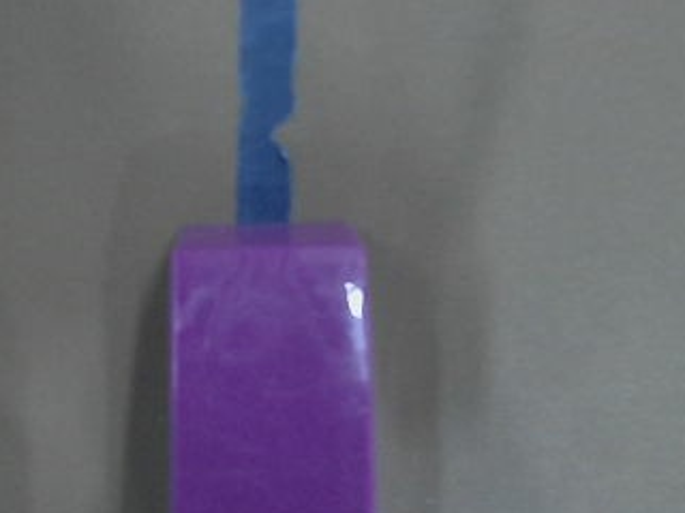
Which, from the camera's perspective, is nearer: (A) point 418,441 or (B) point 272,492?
(B) point 272,492

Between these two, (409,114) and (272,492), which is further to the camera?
(409,114)

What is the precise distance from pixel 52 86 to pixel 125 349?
49mm

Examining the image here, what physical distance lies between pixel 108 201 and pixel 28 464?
0.05 m

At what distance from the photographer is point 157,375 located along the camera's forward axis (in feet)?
0.59

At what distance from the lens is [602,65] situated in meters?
0.18

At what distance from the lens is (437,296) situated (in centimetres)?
18.3

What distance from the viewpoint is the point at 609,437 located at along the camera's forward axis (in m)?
0.19

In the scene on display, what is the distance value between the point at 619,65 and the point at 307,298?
0.235 feet

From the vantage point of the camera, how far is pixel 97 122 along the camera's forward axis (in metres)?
0.17

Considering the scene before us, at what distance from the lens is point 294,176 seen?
176mm

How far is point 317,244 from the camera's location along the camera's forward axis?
0.15 meters

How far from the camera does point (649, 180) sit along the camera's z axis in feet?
0.60

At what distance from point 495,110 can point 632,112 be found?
2.4 centimetres

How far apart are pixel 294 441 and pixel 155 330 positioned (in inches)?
1.66

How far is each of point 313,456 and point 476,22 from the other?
7.9cm

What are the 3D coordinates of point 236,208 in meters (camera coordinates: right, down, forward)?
(-0.019, -0.009, 0.176)

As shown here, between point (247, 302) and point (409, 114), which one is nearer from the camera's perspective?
point (247, 302)

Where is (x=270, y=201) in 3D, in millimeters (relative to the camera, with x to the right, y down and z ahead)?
(-13, -10, 176)

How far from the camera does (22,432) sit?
0.18 meters

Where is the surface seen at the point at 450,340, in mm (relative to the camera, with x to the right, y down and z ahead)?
(19, 15, 185)
